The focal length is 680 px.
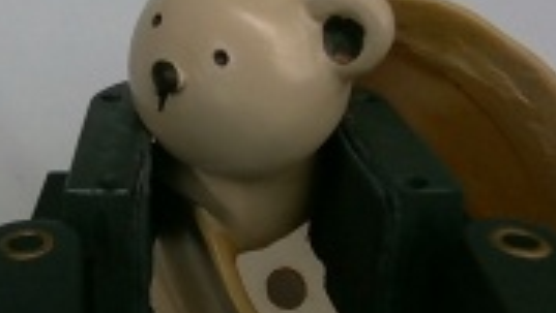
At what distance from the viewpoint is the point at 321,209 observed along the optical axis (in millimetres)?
94

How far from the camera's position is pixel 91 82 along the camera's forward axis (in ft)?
0.623

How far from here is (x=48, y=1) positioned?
0.197m

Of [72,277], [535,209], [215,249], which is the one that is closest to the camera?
[72,277]

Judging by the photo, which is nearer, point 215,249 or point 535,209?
point 215,249

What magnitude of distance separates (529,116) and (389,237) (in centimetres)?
3.6

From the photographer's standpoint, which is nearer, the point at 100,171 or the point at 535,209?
the point at 100,171

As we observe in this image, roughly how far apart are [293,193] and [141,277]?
0.023 meters

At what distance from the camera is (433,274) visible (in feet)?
0.259

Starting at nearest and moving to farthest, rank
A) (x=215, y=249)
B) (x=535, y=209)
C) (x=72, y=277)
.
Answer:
(x=72, y=277)
(x=215, y=249)
(x=535, y=209)

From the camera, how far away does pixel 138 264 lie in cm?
7.5

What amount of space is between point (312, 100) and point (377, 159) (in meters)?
0.010

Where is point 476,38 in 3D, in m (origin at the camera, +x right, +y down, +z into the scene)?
(0.028, -0.017, 0.101)

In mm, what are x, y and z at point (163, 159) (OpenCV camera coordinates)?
(-15, 0, 88)

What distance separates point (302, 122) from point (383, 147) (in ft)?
0.036

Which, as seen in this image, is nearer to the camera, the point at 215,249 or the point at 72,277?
the point at 72,277

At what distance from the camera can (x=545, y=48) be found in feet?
0.801

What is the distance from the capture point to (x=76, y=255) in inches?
2.62

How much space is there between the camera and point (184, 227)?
3.46 inches

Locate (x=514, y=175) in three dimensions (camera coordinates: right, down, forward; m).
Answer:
(0.035, 0.002, 0.109)

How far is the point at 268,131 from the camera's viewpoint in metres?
0.078

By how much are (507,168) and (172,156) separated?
54 millimetres

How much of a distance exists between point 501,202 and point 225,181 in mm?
52
